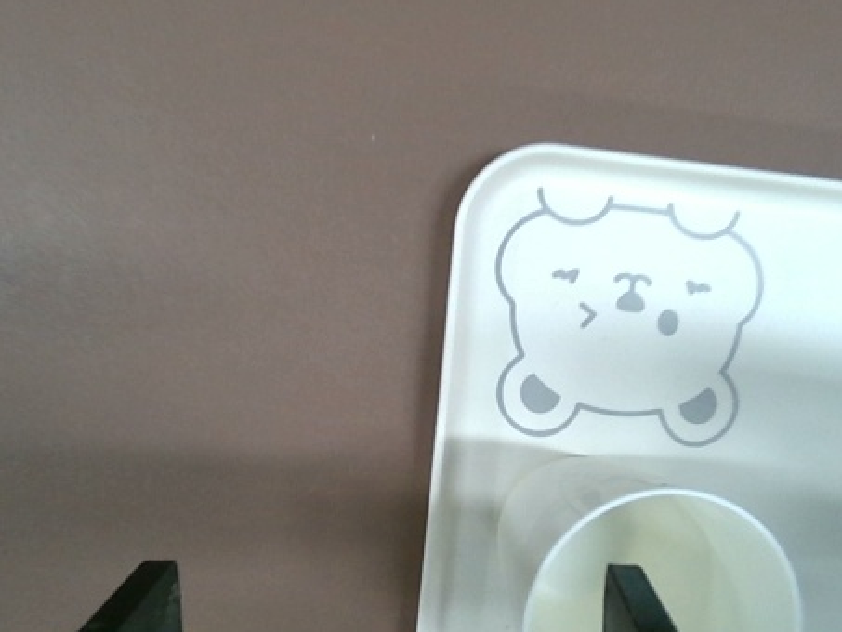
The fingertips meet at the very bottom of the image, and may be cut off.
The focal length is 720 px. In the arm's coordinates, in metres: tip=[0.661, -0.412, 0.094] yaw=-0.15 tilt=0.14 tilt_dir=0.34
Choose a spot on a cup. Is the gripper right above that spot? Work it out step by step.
Cup: pixel (582, 517)
Going straight down, the gripper lands at: (376, 498)
Gap right in the picture ≈ 0.050 m
Gap up in the picture ≈ 0.014 m, ignoring height (the point only appears below the landing spot because of the viewpoint)
Picture right, in the arm's axes = (cos(yaw), sin(yaw)) = (cos(-0.15), sin(-0.15)) = (0.989, -0.149)
Picture up, in the arm's axes = (-sin(yaw), cos(yaw)) = (0.149, 0.989)
Move = gap right × picture right + gap up × picture up = 0.050 × (0.989, -0.149) + 0.014 × (0.149, 0.989) = (0.052, 0.006) m
Target = tip + move = (0.661, -0.412) + (0.052, 0.006) = (0.713, -0.406) m
Length of the move = √(0.052² + 0.006²) = 0.052 m
Lined up (within 0.02 m)? 0.052 ≥ 0.02, so no
